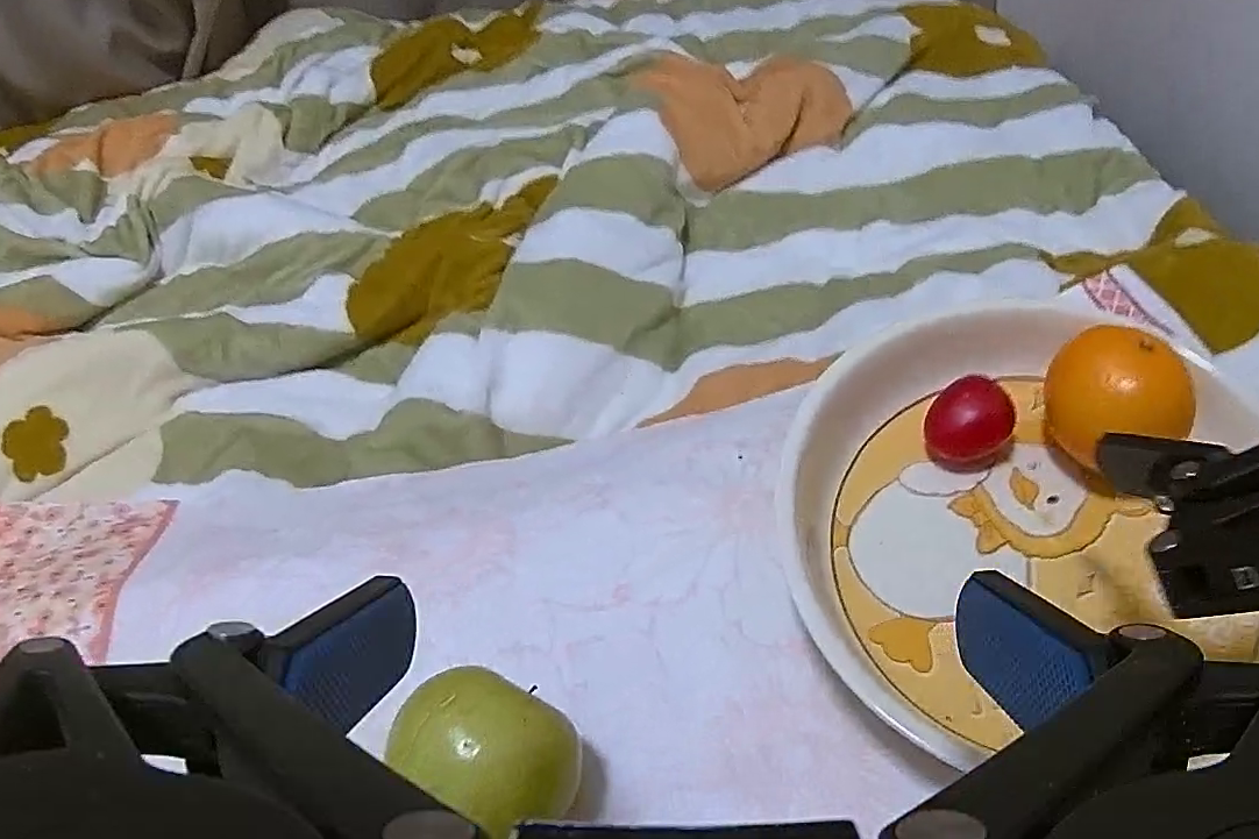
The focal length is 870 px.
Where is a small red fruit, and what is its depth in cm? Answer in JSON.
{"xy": [969, 421], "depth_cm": 29.8}
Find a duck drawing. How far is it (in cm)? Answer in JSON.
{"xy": [926, 549], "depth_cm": 28.5}
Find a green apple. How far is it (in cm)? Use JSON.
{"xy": [483, 751], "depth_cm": 20.5}
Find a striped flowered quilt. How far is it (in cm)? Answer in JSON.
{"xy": [453, 227], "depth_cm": 72.6}
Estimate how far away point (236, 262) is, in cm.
73.2
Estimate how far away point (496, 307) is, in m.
0.600
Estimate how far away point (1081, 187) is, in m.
0.738
